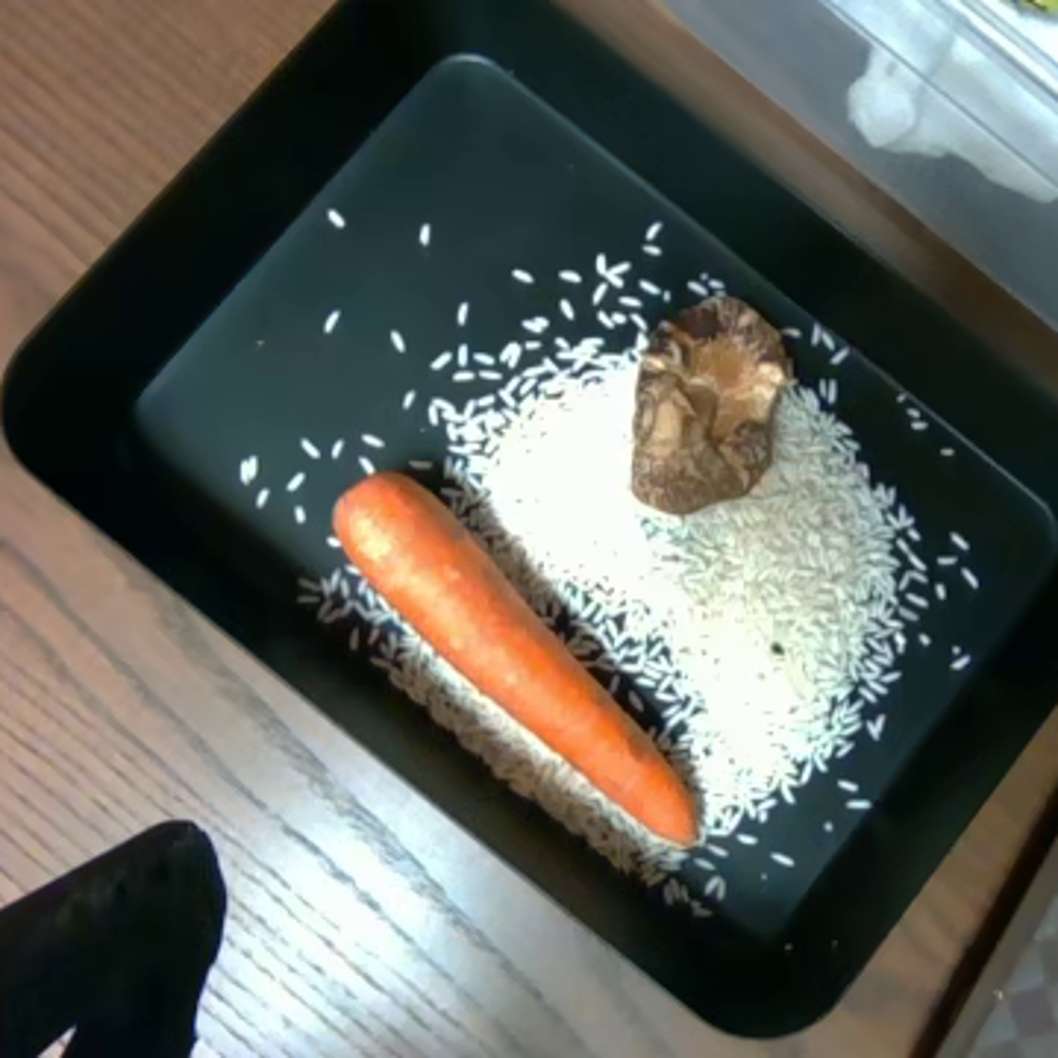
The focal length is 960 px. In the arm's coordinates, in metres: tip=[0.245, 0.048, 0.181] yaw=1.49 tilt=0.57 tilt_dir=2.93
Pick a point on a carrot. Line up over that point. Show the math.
Carrot: at (415, 553)
Going straight down, the gripper lands at: (619, 717)
Gap right in the image ≈ -0.055 m
Gap up in the image ≈ 0.044 m
Image right, in the arm's axes = (cos(yaw), sin(yaw)) = (cos(1.49), sin(1.49)) = (0.081, 0.997)
Image up, in the arm's axes = (-sin(yaw), cos(yaw)) = (-0.997, 0.081)
Move = gap right · image right + gap up · image up = -0.055 · (0.081, 0.997) + 0.044 · (-0.997, 0.081) = (-0.048, -0.051) m
Goal = tip + move = (0.245, 0.048) + (-0.048, -0.051) = (0.197, -0.003) m
Length of the move = √((-0.048)² + (-0.051)²) = 0.070 m
Lined up already (within 0.02 m)? 0.070 ≥ 0.02, so no
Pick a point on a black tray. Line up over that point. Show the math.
Black tray: at (180, 371)
Going straight down, the gripper lands at: (619, 717)
Gap right in the image ≈ -0.131 m
Gap up in the image ≈ 0.100 m
Image right, in the arm's axes = (cos(yaw), sin(yaw)) = (cos(1.49), sin(1.49)) = (0.081, 0.997)
Image up, in the arm's axes = (-sin(yaw), cos(yaw)) = (-0.997, 0.081)
Move = gap right · image right + gap up · image up = -0.131 · (0.081, 0.997) + 0.100 · (-0.997, 0.081) = (-0.110, -0.123) m
Goal = tip + move = (0.245, 0.048) + (-0.110, -0.123) = (0.135, -0.075) m
Length of the move = √((-0.110)² + (-0.123)²) = 0.165 m
Lined up already (within 0.02 m)? 0.165 ≥ 0.02, so no
